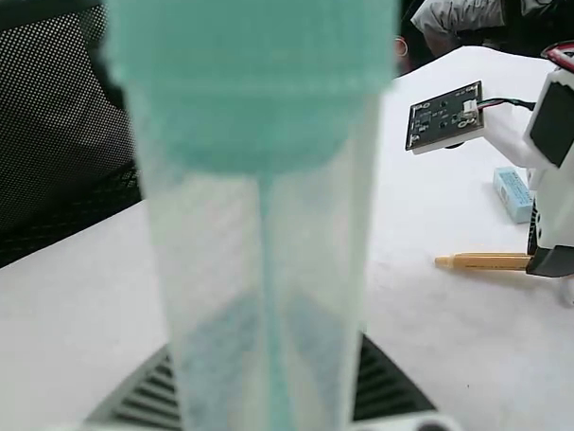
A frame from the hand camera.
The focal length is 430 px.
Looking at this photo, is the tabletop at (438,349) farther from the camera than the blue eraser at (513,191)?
No.
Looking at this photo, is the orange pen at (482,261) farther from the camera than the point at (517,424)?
Yes.
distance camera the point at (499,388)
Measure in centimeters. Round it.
24
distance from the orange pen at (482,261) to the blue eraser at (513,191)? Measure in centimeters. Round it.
8
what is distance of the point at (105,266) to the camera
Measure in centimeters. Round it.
36
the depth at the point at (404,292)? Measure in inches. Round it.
12
